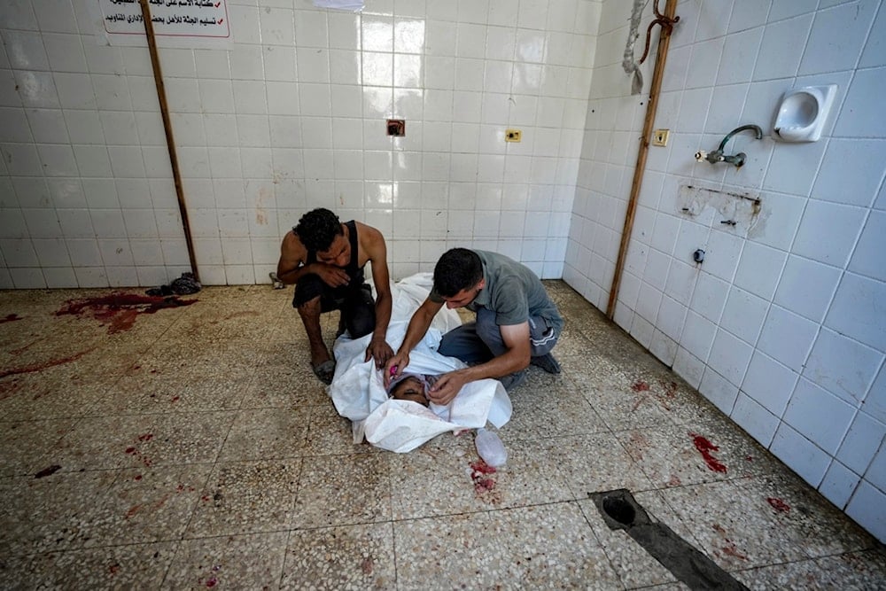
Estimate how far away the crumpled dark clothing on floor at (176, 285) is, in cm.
267.6
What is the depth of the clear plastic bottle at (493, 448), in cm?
146.3
